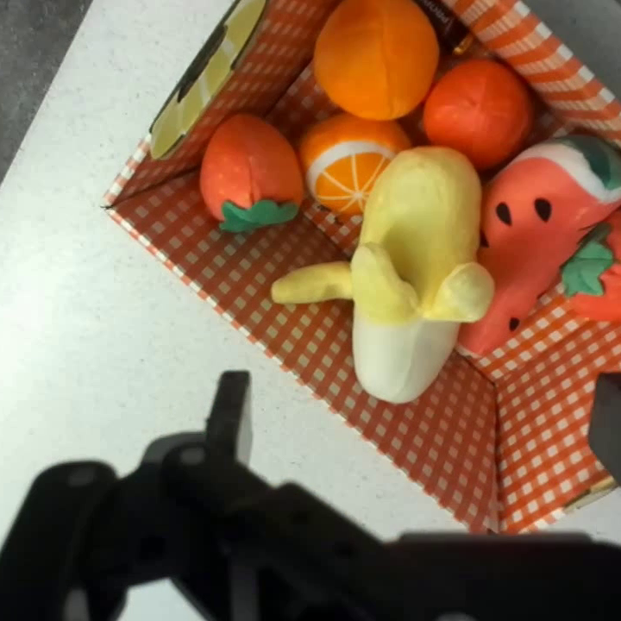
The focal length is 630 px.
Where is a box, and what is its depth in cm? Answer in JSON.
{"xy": [486, 442], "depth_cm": 35.0}
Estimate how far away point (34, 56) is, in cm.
127.8
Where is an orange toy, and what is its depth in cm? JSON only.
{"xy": [375, 61], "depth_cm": 27.0}
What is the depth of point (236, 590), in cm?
9.8
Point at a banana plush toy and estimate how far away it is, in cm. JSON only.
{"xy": [414, 281], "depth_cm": 28.2}
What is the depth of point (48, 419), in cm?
50.6
